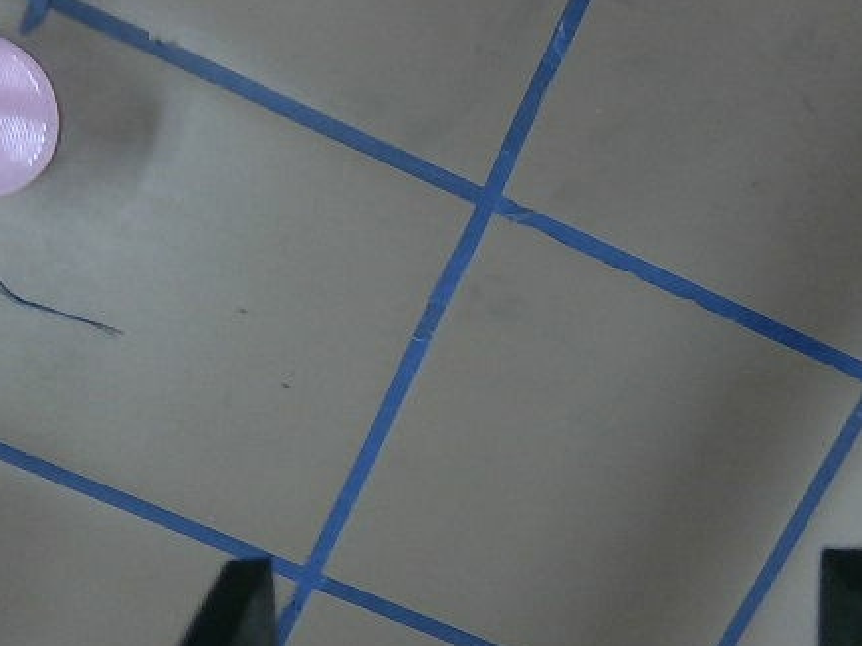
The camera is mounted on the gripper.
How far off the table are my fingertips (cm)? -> 33.1 cm.
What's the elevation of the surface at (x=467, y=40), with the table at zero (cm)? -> 0.0 cm.
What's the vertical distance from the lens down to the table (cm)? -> 47.6 cm.
